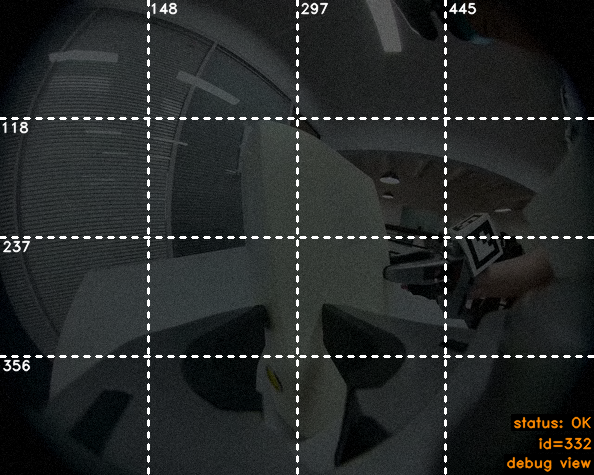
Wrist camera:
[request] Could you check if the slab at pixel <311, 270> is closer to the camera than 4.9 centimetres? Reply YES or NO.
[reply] NO
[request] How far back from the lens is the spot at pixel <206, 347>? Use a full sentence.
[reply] The spot at pixel <206, 347> is at a depth of 4.4 centimetres.
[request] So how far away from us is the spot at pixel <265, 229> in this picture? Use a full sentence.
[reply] Relative to the camera, the spot at pixel <265, 229> sits at a depth of 9.4 centimetres.
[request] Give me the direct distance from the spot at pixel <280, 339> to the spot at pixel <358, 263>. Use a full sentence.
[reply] Taking depth into account, the spot at pixel <280, 339> and the spot at pixel <358, 263> are 10.2 centimetres apart.
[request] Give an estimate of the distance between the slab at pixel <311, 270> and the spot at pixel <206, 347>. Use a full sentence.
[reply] The segment joining the slab at pixel <311, 270> and the spot at pixel <206, 347> has a length of 8.1 centimetres.
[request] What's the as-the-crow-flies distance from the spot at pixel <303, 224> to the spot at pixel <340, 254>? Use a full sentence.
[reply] distance from the spot at pixel <303, 224> to the spot at pixel <340, 254> is roughly 4.5 centimetres
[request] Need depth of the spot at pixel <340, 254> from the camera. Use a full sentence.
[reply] The camera is separated from the spot at pixel <340, 254> by 12.3 centimetres.
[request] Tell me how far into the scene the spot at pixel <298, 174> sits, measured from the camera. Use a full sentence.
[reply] The spot at pixel <298, 174> sits 10.8 centimetres from the camera.
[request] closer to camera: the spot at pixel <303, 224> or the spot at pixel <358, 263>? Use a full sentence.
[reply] Of the spot at pixel <303, 224> and the spot at pixel <358, 263>, the lower depth value goes to the spot at pixel <303, 224>.
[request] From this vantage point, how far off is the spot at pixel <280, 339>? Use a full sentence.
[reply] The distance between the lens and the spot at pixel <280, 339> is 9.0 centimetres.
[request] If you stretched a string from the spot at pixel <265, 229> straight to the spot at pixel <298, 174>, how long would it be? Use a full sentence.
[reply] The straight-line distance between the spot at pixel <265, 229> and the spot at pixel <298, 174> is 5.3 centimetres.
